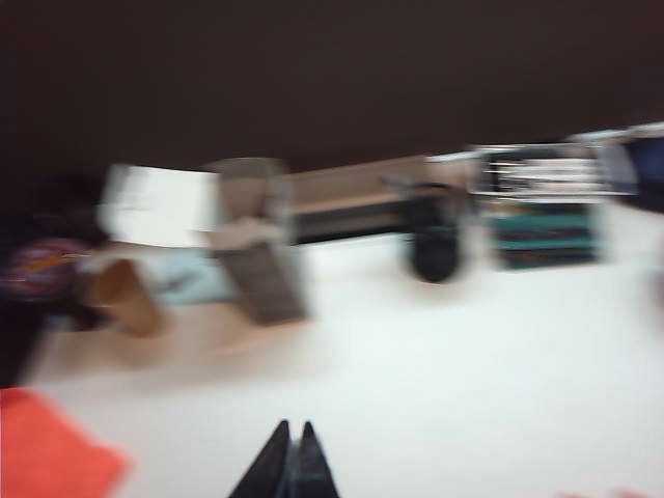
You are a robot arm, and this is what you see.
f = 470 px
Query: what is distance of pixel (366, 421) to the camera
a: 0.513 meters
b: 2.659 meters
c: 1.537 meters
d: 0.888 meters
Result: a: 0.513 meters
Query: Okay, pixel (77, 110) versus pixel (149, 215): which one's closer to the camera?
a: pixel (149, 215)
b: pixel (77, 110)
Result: a: pixel (149, 215)
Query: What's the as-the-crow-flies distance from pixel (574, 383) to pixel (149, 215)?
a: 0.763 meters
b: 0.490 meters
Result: b: 0.490 meters
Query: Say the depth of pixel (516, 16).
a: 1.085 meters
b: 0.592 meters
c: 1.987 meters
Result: b: 0.592 meters
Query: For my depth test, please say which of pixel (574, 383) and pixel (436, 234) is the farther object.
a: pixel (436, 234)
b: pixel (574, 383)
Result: a: pixel (436, 234)
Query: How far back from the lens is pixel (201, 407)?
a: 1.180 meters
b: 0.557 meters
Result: b: 0.557 meters
